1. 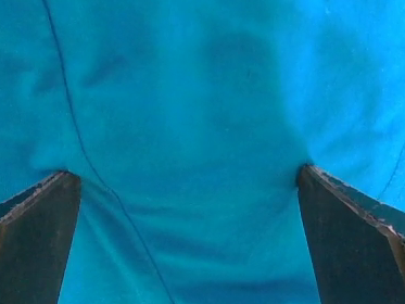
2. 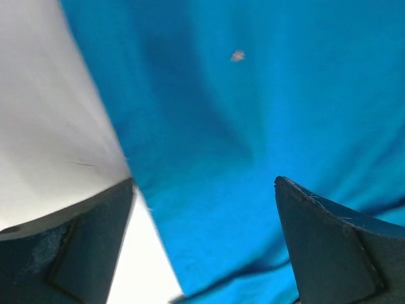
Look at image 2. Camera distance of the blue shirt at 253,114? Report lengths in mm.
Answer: 152 mm
